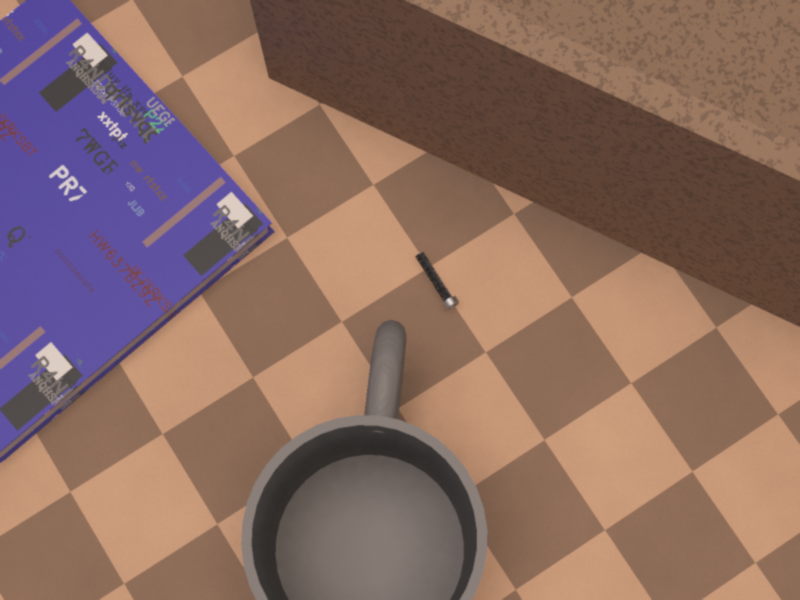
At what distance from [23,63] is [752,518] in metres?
0.315

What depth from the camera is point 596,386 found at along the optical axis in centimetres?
48.2

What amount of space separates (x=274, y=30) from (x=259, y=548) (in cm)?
17.7

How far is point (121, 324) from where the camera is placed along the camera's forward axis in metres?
0.474

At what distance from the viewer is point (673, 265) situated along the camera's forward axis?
1.607ft

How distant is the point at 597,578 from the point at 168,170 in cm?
21.3

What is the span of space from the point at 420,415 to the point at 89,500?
0.122 m

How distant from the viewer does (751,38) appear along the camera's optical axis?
0.510 metres

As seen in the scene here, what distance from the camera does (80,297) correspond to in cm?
47.6

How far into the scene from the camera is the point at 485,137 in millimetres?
459

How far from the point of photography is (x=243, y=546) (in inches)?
15.23

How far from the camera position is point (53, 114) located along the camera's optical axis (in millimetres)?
492

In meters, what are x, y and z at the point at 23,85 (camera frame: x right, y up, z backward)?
(-0.140, 0.080, -0.495)

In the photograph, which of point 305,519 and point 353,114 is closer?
point 305,519

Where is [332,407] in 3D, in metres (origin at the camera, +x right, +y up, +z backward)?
(-0.024, -0.039, -0.480)

